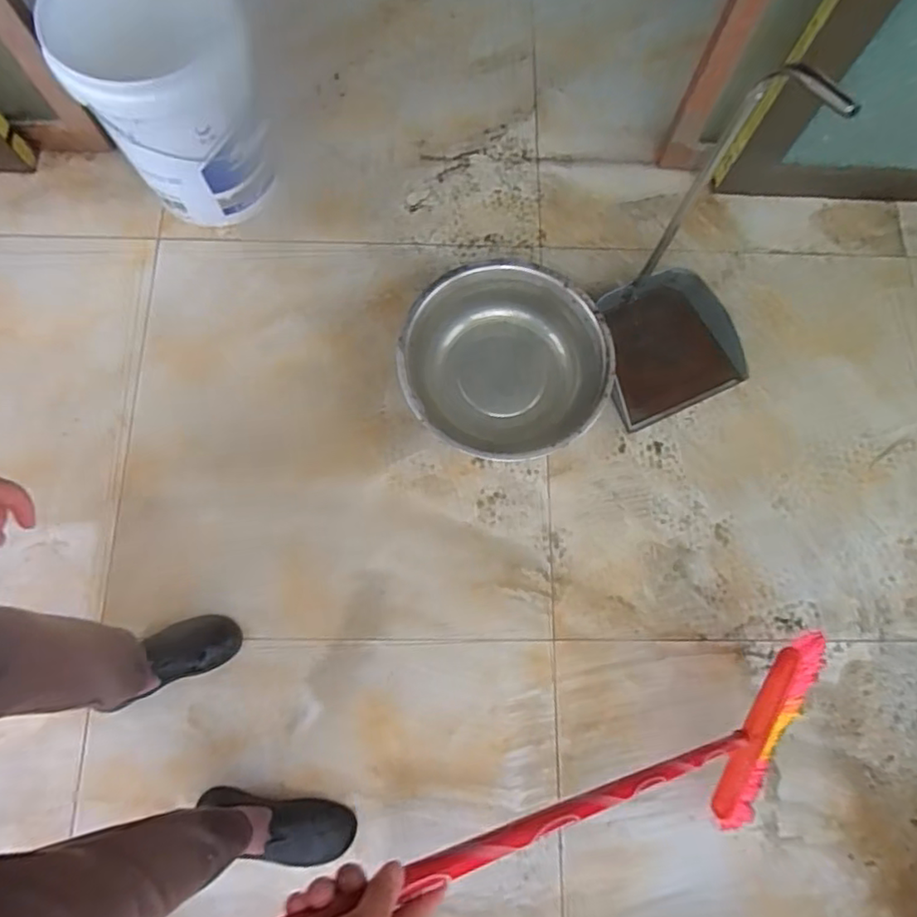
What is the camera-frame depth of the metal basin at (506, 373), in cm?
109.7
